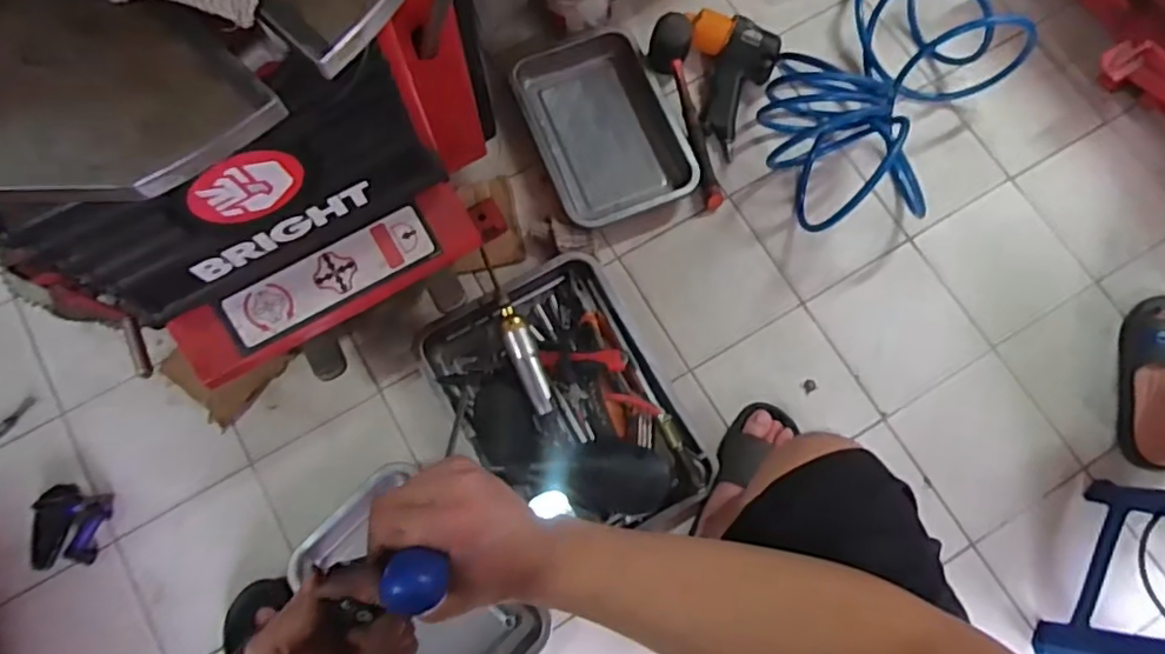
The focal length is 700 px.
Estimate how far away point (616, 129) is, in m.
1.048
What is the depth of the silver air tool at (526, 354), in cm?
92.8
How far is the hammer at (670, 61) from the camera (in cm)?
104.6
